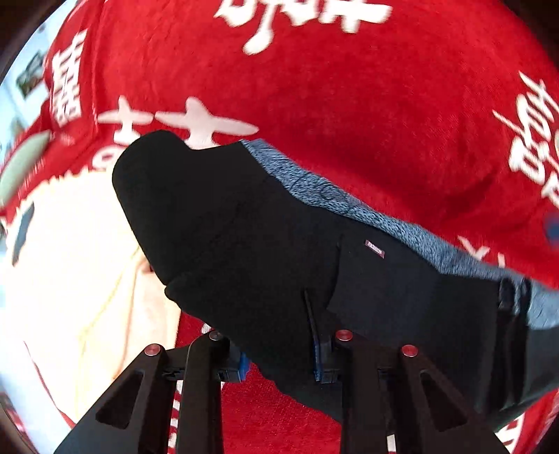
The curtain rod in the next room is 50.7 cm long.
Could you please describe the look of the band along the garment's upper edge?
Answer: Mottled, speckled grey-blue
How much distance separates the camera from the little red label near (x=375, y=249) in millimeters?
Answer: 177 millimeters
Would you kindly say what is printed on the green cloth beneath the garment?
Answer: The cloth beneath the garment is actually red, and it has white characters printed on it.
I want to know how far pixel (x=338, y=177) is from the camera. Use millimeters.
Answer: 262 millimeters
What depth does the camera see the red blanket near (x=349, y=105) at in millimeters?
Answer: 190 millimeters
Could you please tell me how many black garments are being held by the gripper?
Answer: The gripper is holding one black garment.
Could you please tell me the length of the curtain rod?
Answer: 50.7 cm
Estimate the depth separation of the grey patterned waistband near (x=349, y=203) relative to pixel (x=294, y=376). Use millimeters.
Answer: 105 millimeters
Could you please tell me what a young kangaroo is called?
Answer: A joey
